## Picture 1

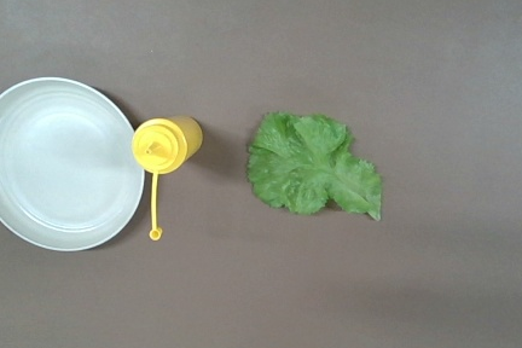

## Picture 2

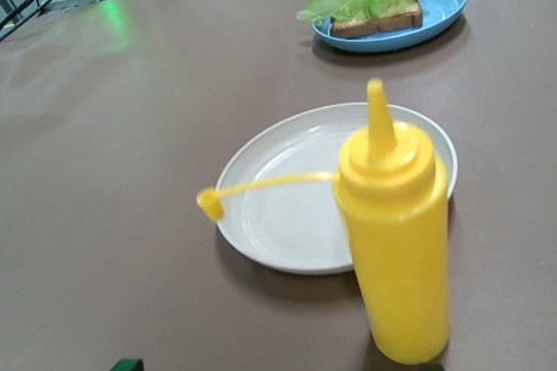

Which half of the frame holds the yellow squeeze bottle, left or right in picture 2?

right

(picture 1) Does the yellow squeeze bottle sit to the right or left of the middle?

left

